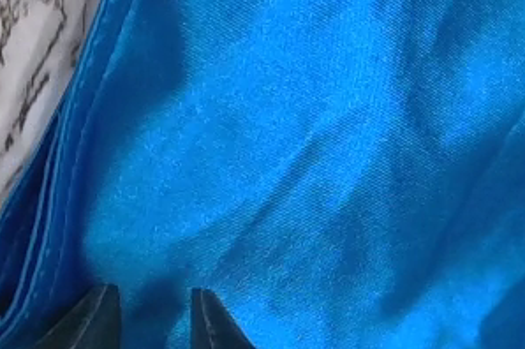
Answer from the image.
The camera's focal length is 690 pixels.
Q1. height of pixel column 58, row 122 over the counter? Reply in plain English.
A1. Its height is 0.0 cm.

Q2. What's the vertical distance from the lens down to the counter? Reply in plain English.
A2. It's 13.6 cm up.

